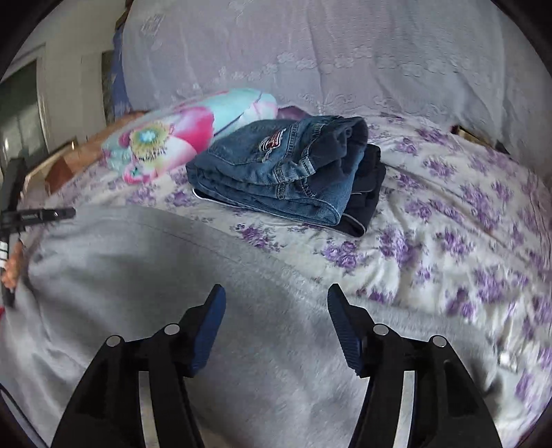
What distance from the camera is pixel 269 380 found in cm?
13.0

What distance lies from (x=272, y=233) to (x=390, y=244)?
0.144m

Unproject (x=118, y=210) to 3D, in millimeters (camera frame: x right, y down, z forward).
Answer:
(-230, -35, 242)

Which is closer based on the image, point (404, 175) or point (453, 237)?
point (453, 237)

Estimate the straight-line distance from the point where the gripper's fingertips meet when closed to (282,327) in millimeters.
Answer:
54

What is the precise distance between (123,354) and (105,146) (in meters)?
0.634

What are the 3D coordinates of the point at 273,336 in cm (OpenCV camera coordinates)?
(-0.3, 8.3, 15.9)

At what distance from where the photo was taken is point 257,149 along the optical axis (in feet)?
0.888

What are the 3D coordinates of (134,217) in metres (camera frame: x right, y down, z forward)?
(-0.183, -0.023, 0.228)

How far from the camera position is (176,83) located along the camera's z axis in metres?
0.593

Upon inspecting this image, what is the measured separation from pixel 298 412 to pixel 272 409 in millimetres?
18

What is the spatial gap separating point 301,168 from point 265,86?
0.459 metres

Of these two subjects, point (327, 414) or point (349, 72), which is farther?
point (349, 72)

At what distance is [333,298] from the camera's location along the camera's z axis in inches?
4.21

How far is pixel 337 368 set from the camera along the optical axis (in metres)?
0.135

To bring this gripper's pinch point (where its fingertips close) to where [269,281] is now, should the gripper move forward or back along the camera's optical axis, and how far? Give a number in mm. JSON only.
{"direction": "forward", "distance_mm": 60}

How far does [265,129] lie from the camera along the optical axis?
1.008 feet

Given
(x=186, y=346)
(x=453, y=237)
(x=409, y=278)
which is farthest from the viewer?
(x=453, y=237)

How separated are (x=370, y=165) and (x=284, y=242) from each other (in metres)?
0.169

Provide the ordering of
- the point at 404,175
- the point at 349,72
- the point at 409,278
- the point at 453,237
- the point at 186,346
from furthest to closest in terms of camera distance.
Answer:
the point at 349,72 → the point at 404,175 → the point at 453,237 → the point at 409,278 → the point at 186,346

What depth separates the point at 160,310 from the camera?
16.6cm

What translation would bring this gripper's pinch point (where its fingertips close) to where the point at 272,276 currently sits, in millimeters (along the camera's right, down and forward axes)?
(-6, 1, 63)

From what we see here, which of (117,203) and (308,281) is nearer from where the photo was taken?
(308,281)

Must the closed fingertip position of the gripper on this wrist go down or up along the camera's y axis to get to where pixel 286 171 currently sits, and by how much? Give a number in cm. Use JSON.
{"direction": "up", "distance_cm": 10.5}

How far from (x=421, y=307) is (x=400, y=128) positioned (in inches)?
12.95

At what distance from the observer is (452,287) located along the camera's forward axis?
0.173 m

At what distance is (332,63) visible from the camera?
36.6 centimetres
